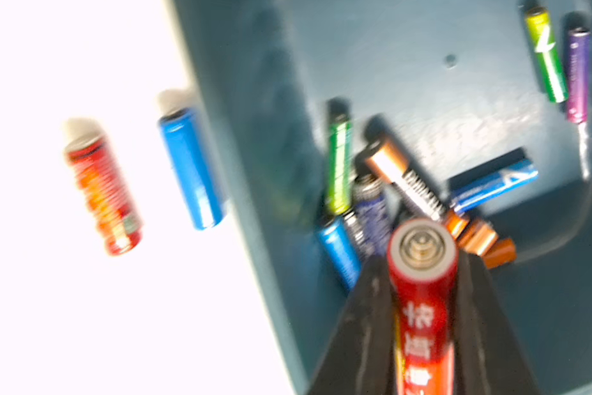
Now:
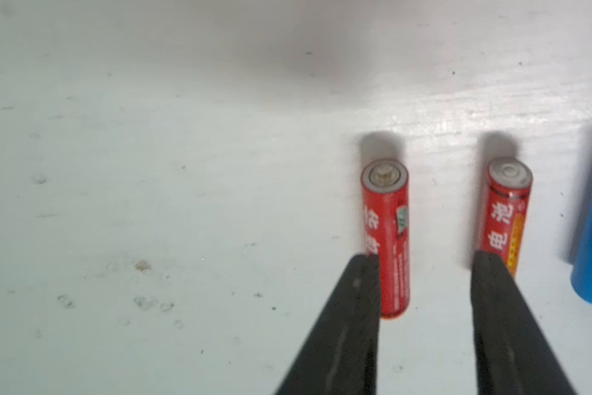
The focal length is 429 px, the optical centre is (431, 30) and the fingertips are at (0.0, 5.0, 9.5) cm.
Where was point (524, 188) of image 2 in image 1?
[92, 146]
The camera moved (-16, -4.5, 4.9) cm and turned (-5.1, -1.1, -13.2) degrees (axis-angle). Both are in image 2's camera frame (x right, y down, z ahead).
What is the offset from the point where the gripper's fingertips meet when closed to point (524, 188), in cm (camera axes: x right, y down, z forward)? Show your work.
Same point in image 1: (92, 146)
Lens distortion: small
Corrected for the turn = (92, 146) rotated by (5.1, 1.1, 13.2) degrees = (96, 28)
Shift in x = 96 - 524 = -428 px
Pixels from centre = 96 - 431 = -335 px
Depth = (focal length * move right - pixels from centre * move ahead) / shift = (429 * (-16) - (-335) * 4.9) / (-428) = (-6864 - (-1641.5)) / (-428) = -5222.5 / (-428) = 12.2 cm
Right of the camera ≈ 2.7 cm
Down from the camera ≈ 4.2 cm
Offset = (right, down, depth) - fingertips = (2.7, 4.2, 12.2) - (0.0, 5.0, 9.5) = (2.7, -0.8, 2.7) cm
Is that point where the fingertips would close? no
